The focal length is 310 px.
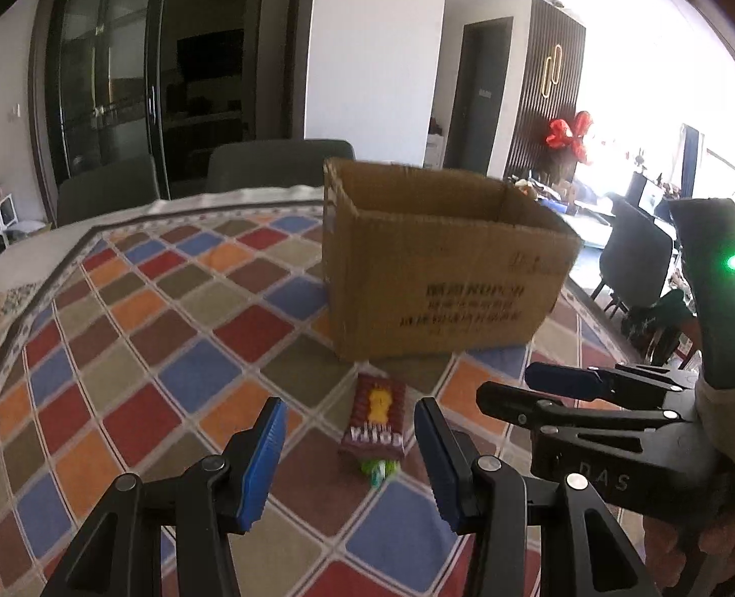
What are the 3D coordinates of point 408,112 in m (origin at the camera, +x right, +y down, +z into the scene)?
(0.206, -0.888, 1.285)

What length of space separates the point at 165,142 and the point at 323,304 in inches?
134.50

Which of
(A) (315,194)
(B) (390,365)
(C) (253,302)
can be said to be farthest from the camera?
(A) (315,194)

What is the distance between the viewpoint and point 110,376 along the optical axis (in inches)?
8.97

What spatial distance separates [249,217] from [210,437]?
1.411 ft

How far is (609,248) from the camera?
1.165 meters

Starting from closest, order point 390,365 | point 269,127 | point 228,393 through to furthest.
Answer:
point 228,393
point 390,365
point 269,127

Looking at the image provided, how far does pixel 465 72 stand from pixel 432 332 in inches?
143.49

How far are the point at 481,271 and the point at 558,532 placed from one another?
213 mm

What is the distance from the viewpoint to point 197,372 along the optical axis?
0.835ft

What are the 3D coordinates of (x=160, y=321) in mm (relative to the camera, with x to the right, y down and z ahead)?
(-236, 22, 299)

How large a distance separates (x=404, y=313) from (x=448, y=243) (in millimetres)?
70

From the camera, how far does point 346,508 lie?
179 mm

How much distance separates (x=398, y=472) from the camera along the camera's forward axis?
0.206 meters

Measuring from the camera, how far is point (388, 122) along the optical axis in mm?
1301

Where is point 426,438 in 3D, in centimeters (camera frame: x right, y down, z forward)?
(1.9, 4.4, 9.1)

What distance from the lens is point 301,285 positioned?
37.7cm

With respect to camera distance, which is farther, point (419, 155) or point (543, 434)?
point (419, 155)

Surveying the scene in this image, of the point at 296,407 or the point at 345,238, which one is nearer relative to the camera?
the point at 345,238

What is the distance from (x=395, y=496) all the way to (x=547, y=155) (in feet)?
9.736

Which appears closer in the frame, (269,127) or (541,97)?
(269,127)

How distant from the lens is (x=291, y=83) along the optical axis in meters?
1.096

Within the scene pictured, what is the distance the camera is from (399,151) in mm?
1406
